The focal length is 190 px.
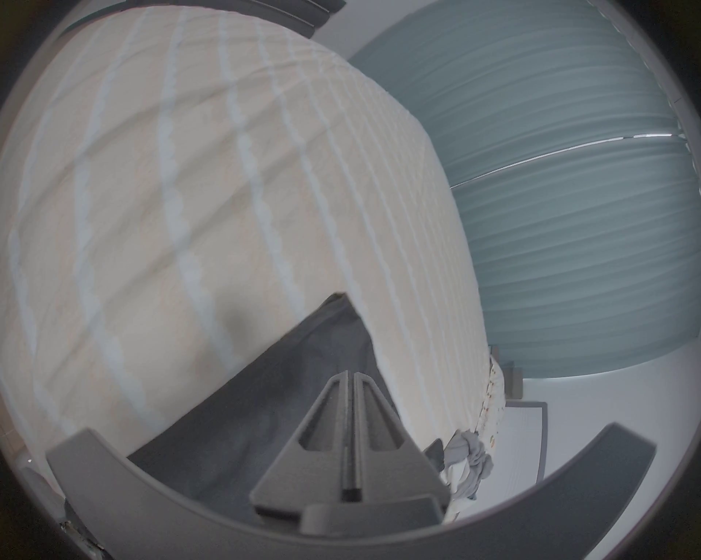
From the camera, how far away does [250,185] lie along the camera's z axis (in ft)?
0.515

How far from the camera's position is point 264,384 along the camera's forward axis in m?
0.136

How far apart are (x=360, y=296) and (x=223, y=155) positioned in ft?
0.715

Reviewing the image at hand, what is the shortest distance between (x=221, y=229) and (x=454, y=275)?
66.3cm

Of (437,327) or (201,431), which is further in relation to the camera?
(437,327)

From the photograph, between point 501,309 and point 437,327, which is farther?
point 501,309

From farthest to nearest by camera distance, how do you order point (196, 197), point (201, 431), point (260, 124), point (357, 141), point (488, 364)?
point (488, 364) > point (357, 141) > point (260, 124) > point (196, 197) > point (201, 431)

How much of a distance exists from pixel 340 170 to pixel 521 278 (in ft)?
4.868

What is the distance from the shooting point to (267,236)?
0.166 m

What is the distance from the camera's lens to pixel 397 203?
37.6 centimetres

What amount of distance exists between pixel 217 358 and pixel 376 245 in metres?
0.248

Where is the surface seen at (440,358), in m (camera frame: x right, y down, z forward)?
(0.217, 0.188, 0.414)

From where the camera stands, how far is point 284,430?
13.6 centimetres

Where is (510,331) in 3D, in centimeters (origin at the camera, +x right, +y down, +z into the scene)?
(130.5, 41.3, 123.4)

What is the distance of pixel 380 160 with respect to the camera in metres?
0.362

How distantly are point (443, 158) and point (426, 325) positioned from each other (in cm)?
132.2

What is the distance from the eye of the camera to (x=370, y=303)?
25.6 cm

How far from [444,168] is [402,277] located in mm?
1295

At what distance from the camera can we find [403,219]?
38.1 cm

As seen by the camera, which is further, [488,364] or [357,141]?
[488,364]

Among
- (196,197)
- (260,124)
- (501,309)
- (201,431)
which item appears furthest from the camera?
(501,309)

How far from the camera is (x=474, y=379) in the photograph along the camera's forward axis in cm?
69.7

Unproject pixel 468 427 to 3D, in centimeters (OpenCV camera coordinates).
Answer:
(48.6, 60.3, 58.2)
